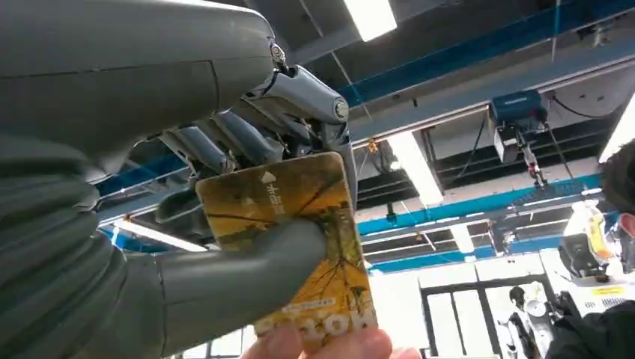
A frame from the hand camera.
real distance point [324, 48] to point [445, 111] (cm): 111
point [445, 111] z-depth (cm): 263
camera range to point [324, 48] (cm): 238
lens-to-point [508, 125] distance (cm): 206
